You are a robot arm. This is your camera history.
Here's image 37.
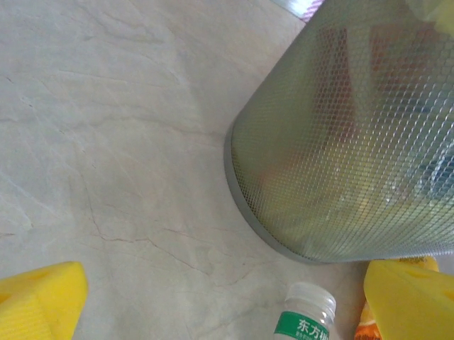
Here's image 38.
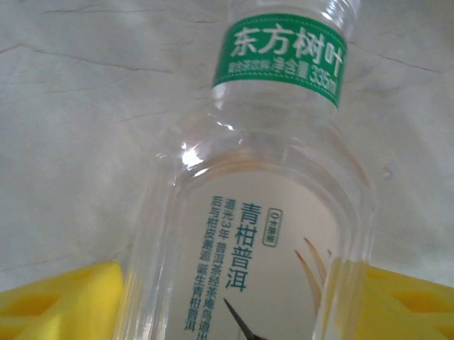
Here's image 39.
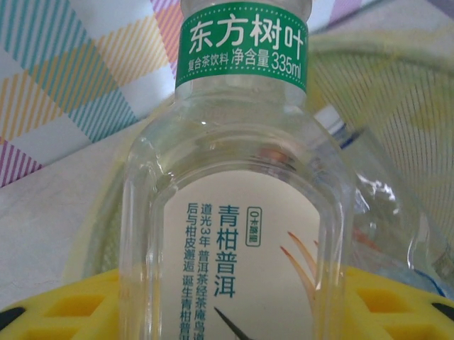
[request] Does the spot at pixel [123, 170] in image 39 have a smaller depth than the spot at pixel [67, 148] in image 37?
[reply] Yes
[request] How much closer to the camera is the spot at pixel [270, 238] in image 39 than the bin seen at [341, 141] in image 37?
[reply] 4.6 inches
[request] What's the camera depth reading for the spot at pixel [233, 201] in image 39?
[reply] Approximately 2.4 inches
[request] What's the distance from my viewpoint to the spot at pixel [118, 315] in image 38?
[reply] Approximately 3.5 inches
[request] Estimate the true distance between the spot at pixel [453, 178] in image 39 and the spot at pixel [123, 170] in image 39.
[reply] Approximately 9.0 inches
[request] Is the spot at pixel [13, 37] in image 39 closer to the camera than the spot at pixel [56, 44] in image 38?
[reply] No
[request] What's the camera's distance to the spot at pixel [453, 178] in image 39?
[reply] Approximately 8.0 inches
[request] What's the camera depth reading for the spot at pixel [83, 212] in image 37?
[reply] Approximately 8.4 inches
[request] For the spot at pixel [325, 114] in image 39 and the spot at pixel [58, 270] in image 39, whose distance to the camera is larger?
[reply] The spot at pixel [58, 270] in image 39
